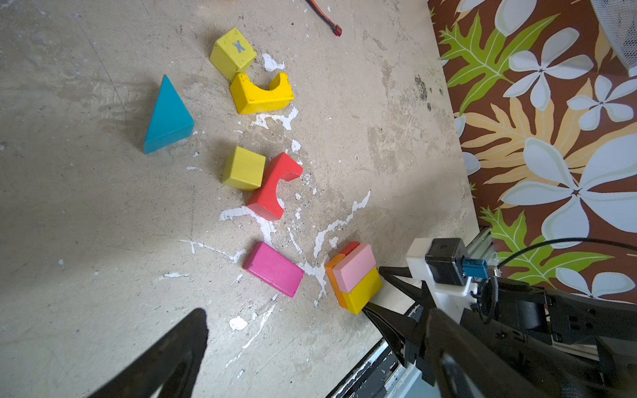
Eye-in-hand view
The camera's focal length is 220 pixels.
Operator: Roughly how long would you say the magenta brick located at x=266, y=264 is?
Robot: Approximately 6.2 cm
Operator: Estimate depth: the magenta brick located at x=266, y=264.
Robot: Approximately 22.3 cm
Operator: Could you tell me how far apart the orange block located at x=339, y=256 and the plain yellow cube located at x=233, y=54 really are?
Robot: Approximately 24.0 cm
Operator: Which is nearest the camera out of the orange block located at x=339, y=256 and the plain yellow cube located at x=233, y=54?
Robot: The plain yellow cube
